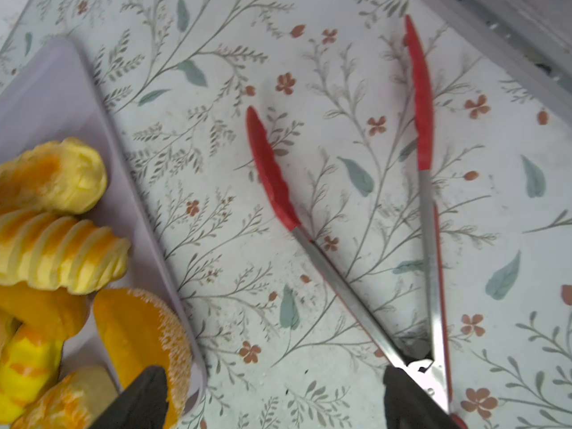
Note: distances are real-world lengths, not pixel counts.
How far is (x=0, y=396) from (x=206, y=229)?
26.5 cm

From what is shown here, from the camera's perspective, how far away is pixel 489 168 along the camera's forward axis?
19.8 centimetres

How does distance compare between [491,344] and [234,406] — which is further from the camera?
[234,406]

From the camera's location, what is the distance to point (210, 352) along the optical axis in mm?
259

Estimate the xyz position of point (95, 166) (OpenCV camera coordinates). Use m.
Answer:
(-0.178, -0.042, 0.270)

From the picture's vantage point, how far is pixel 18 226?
22.8 centimetres

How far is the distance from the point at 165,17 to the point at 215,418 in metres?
0.35

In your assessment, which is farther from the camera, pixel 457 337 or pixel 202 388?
pixel 202 388

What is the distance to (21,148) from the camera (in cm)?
33.8

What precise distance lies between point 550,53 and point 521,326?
0.17 meters

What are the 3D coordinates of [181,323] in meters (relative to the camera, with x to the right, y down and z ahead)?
(-0.088, 0.086, 0.249)

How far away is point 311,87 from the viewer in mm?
235

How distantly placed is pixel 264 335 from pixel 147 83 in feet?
0.81

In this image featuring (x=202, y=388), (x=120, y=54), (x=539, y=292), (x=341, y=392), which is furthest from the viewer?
(x=120, y=54)

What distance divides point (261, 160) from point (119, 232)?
0.17m

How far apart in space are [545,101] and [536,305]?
0.12 meters

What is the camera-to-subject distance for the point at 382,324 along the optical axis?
0.709 feet

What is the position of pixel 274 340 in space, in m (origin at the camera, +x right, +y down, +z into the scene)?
(-0.010, 0.095, 0.241)

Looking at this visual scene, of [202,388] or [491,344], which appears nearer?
[491,344]

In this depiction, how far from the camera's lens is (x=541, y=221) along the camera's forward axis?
0.619ft

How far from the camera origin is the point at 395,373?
0.289 ft

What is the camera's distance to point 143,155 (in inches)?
11.25

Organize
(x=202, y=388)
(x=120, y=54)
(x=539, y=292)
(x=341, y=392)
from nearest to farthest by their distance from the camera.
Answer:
(x=539, y=292)
(x=341, y=392)
(x=202, y=388)
(x=120, y=54)
